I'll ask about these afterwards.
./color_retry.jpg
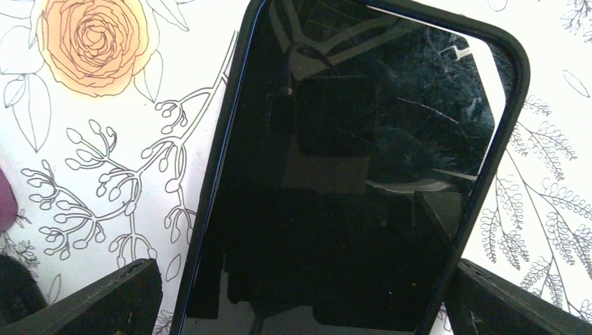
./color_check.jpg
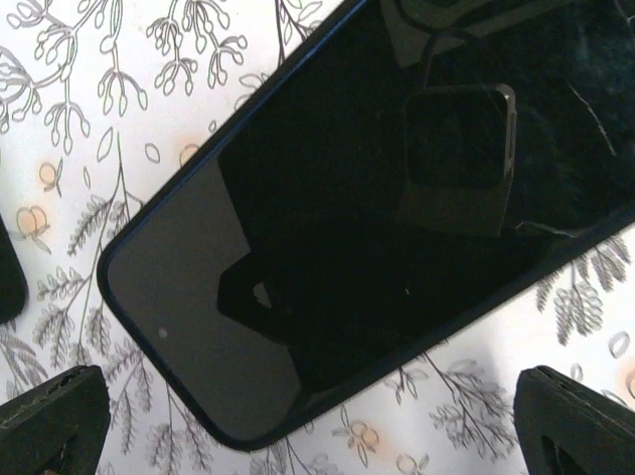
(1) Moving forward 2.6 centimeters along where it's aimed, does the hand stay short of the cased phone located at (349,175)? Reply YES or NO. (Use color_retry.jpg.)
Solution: NO.
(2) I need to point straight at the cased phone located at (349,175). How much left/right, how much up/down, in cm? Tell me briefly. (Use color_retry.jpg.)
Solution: 1.4 centimeters right and 3.0 centimeters up.
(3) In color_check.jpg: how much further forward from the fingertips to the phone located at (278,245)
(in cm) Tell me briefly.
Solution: 3.0 centimeters from the fingertips.
